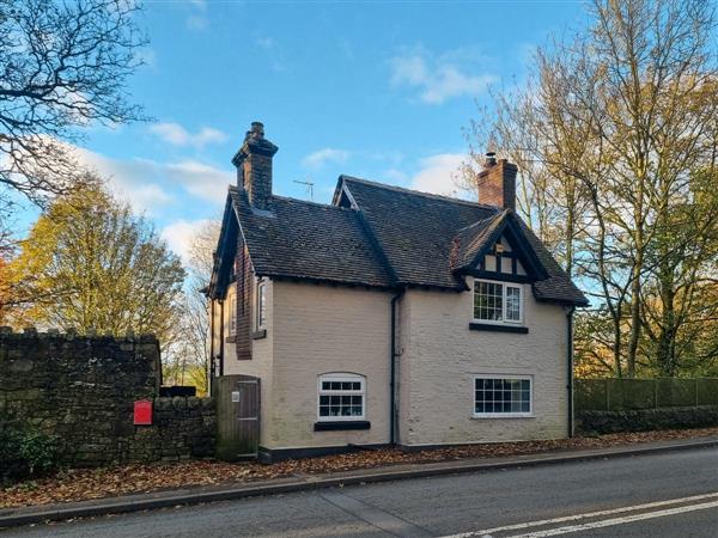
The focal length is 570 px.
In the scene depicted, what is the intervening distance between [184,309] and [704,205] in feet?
91.1

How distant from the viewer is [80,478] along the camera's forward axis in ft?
40.5

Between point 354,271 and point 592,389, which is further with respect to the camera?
point 592,389

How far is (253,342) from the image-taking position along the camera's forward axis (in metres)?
16.5

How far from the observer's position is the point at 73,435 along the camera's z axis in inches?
521

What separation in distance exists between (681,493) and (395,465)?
590 cm

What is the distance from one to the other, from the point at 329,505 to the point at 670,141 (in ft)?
73.3

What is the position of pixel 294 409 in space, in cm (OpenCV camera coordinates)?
(-166, 364, 1488)

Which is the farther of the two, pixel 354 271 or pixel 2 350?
pixel 354 271

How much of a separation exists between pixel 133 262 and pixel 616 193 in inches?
933

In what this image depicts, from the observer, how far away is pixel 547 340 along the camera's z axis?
18.7 m

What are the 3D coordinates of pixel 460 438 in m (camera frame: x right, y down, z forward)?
(2.94, 4.92, 16.69)

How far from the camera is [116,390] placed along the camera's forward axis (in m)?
13.7

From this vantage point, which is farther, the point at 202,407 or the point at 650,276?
the point at 650,276

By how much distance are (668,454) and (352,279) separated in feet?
32.0

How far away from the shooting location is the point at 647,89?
971 inches

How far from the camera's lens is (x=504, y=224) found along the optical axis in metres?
18.0

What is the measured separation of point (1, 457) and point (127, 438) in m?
2.52

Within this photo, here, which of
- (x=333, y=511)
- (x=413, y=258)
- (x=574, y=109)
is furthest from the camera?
(x=574, y=109)

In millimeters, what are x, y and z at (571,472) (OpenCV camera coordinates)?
(4676, 4492, 12648)

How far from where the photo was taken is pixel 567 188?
26.1 metres

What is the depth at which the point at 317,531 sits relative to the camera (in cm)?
820

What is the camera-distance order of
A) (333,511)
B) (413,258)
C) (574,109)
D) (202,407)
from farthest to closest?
(574,109), (413,258), (202,407), (333,511)
